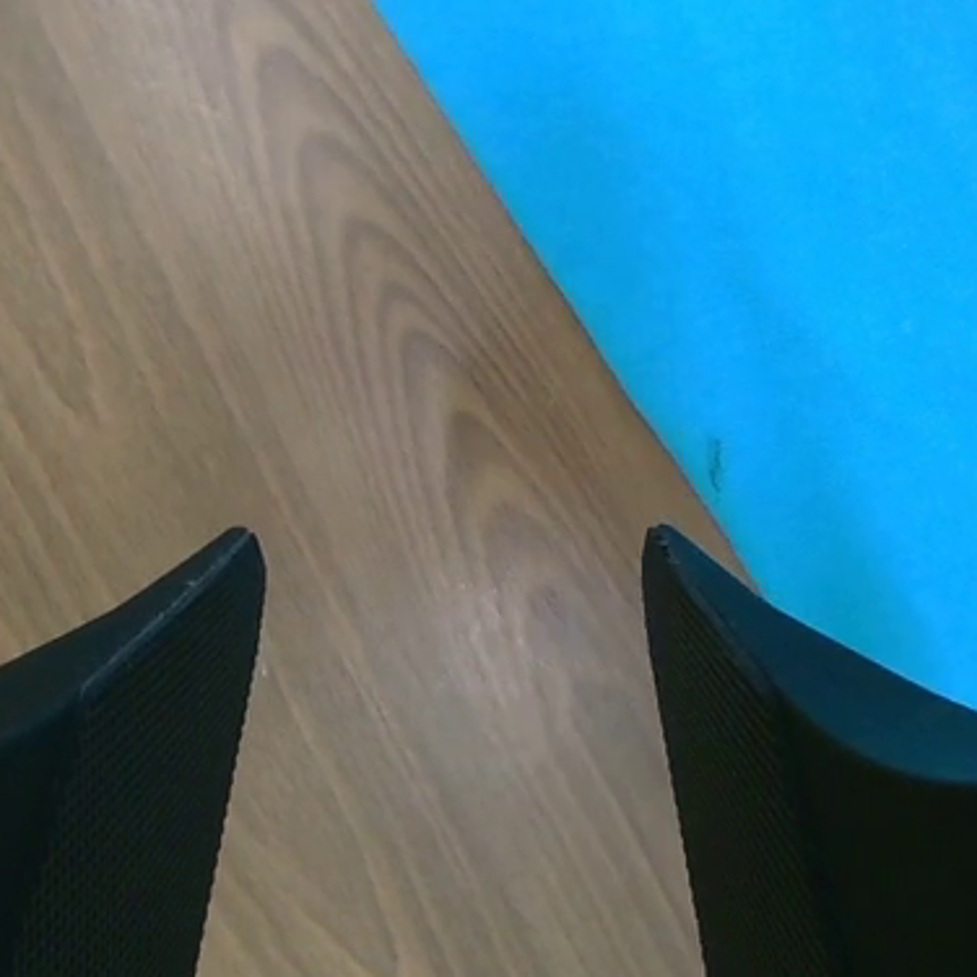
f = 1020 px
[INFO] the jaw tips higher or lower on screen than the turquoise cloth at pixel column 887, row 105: Lower.
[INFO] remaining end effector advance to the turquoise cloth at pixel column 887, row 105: 91 mm.
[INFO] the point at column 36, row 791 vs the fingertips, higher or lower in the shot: Lower.
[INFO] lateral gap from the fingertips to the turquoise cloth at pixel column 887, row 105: 84 mm right.
